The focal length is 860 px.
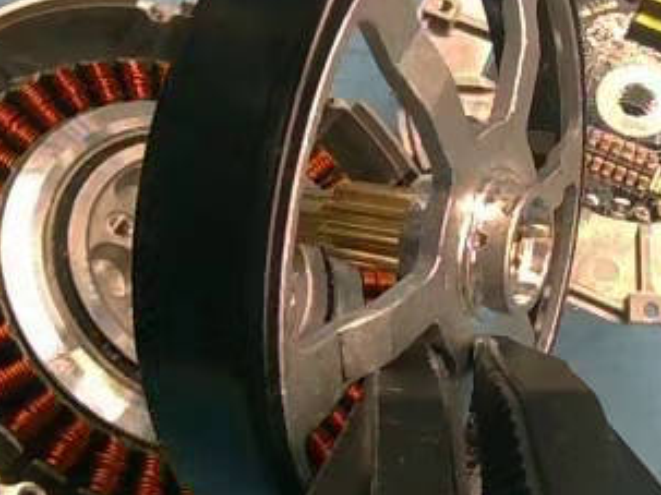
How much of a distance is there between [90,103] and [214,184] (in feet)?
0.225

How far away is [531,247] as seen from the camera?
0.109 metres

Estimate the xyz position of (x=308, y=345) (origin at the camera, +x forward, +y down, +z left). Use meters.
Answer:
(0.084, 0.010, 0.002)

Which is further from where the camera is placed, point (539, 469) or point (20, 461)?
point (20, 461)

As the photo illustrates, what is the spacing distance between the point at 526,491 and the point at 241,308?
2.9 cm

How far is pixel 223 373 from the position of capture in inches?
3.00

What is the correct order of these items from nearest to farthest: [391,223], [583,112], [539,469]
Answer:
[539,469], [391,223], [583,112]

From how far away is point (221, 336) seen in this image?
0.076 m

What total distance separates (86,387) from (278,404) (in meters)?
0.050

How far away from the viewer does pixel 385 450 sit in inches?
2.97

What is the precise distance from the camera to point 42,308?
119mm

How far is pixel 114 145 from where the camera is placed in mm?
135

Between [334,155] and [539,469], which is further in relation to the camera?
[334,155]

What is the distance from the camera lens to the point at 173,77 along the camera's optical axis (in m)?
0.083

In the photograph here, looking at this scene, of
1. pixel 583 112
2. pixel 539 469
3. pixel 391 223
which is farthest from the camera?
pixel 583 112

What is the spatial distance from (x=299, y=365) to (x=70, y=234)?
0.058m

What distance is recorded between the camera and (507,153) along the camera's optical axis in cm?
11.0

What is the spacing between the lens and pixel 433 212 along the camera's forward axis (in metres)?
0.103

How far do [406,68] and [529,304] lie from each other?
3.6cm

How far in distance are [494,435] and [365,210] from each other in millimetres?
36

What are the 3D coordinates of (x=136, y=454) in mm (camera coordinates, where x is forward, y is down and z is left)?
(117, 28, 26)

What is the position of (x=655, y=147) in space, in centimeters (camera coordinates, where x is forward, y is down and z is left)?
(16.2, -1.9, -6.2)

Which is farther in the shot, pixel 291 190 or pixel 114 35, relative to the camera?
pixel 114 35
